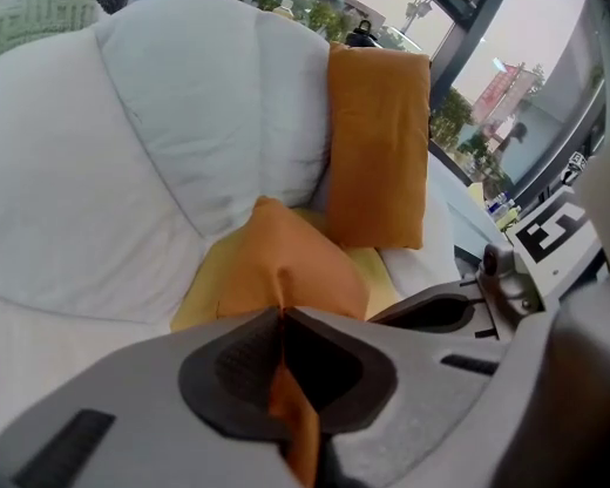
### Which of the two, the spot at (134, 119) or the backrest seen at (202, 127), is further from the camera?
The backrest seen at (202, 127) lies farther out.

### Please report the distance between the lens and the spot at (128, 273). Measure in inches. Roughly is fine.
Close to 5 in.

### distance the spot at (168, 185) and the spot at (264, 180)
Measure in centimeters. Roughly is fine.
It comes to 16 cm.

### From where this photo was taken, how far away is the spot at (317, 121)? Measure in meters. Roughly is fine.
It's about 0.27 m away.

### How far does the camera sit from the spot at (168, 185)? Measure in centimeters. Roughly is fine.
The spot at (168, 185) sits about 17 cm away.

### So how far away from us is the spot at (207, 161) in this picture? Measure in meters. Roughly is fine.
0.19 m from the camera.

